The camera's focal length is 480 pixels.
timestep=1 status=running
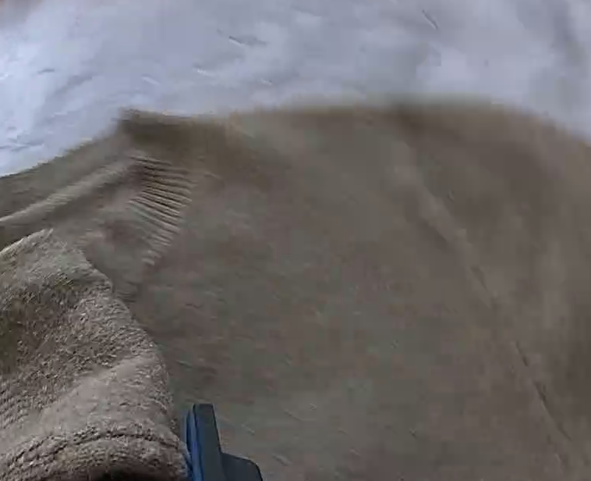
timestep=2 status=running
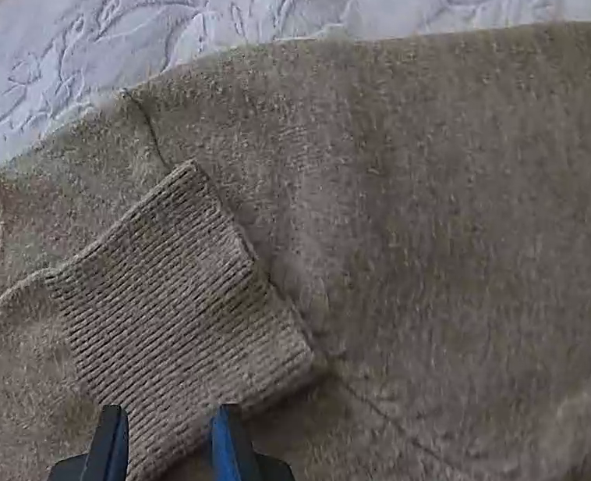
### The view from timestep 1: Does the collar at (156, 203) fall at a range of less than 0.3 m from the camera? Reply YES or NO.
YES.

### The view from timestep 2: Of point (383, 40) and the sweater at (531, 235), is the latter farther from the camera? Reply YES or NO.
NO.

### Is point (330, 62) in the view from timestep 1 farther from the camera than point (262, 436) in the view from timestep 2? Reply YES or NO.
YES.

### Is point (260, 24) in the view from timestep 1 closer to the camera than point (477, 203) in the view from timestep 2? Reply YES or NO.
NO.

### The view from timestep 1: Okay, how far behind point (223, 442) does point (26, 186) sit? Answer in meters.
0.056

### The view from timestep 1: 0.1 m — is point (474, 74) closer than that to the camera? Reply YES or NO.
NO.

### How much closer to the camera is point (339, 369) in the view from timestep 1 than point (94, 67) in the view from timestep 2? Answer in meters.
0.041

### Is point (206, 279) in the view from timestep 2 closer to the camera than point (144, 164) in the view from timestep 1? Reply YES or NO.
YES.

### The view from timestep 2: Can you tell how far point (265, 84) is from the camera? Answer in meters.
0.163

